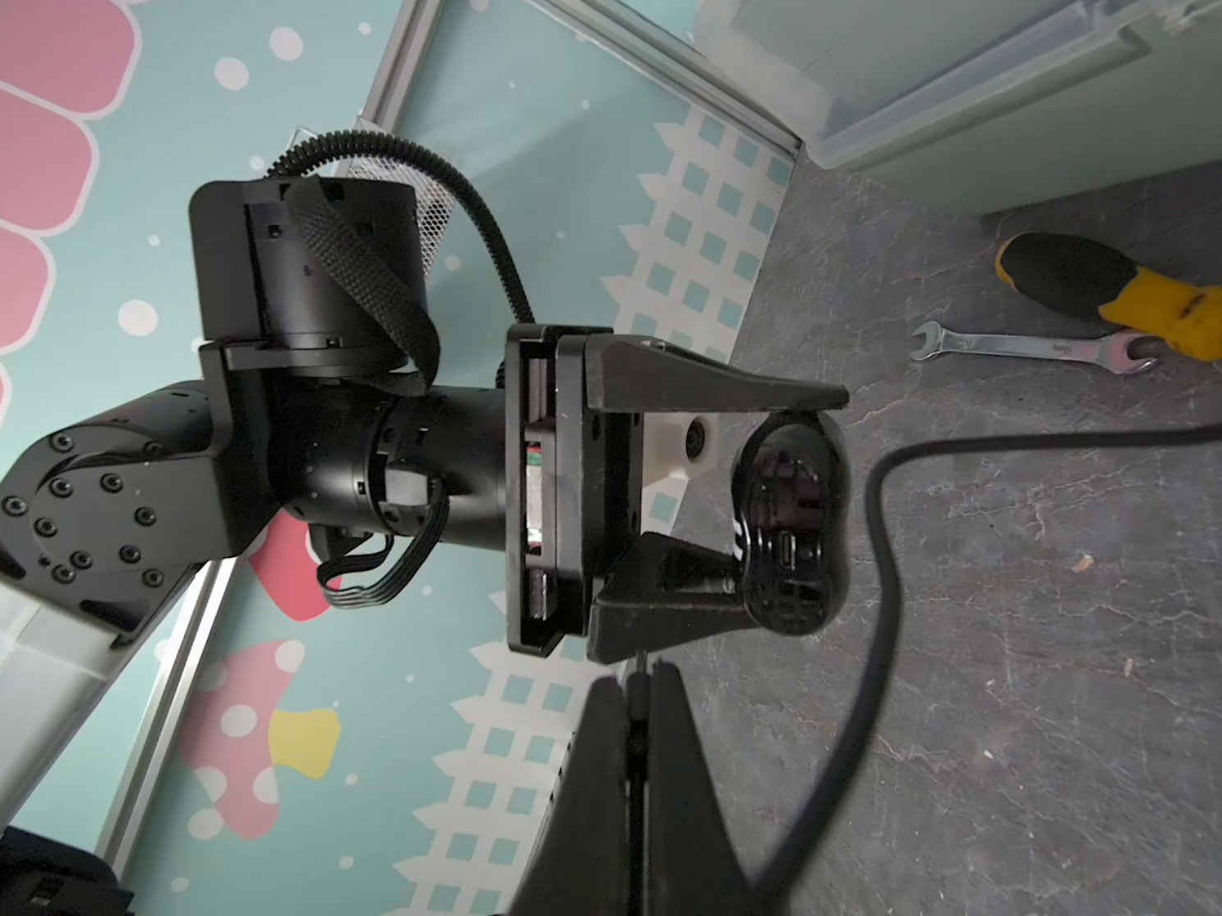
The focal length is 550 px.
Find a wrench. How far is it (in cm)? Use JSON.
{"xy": [1102, 352], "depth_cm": 25.4}
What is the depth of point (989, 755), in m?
0.25
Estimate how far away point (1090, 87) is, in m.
0.21
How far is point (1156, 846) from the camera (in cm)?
19.1
